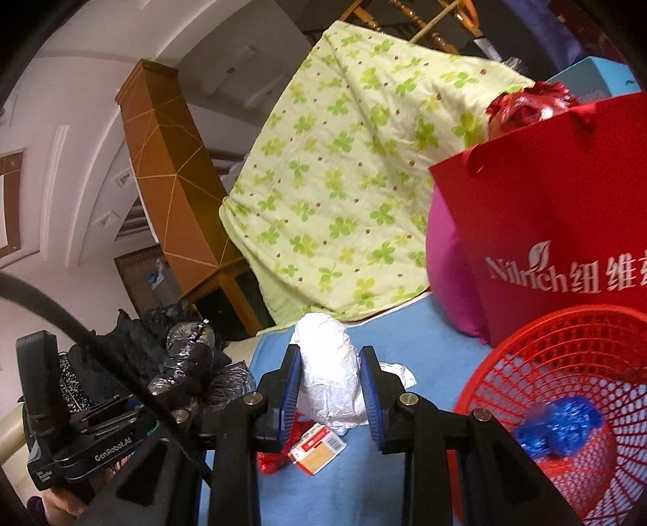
Q1. Hey, which is nearer the camera, the crumpled white bag near 330,376 or the small red-and-white carton near 318,445?
A1. the crumpled white bag

Q2. From where this photo was taken, how far away is the point at 241,266?
A2. I'd estimate 126.2 centimetres.

Q3. So how far away from us is the point at 147,350 in this picture?
A3. Looks like 70.7 centimetres.

Q4. How do the point at 514,177 and the point at 523,251 compare, which is closer to the camera?
A4. The point at 514,177 is nearer the lens.

Q5. Tell me which of the point at 142,237 and the point at 227,213 sits nearer to the lens.
A5. The point at 227,213 is closest.

Q6. Could you estimate how far the point at 188,123 is from the camera?
A6. That's 121.9 centimetres.

